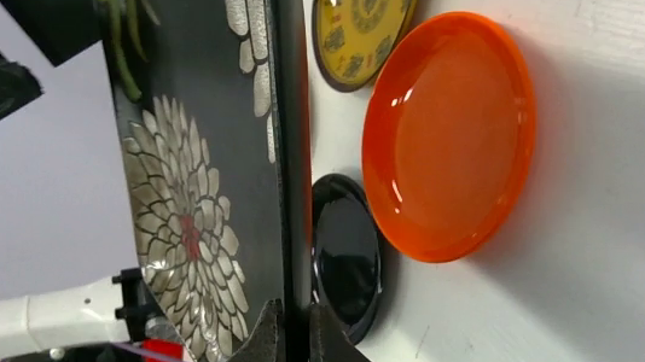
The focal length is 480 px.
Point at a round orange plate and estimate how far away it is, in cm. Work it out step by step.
Position in the image: (449, 117)
Edges: (448, 13), (448, 260)
Size in the image = 260 - 13 = 247 px
Actual size ≈ 14.4 cm
Depth = focal length · actual size / size in the image = 480 · 14.4 / 247 = 28.0 cm
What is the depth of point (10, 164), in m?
0.712
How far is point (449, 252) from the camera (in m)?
0.281
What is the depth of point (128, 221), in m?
0.825
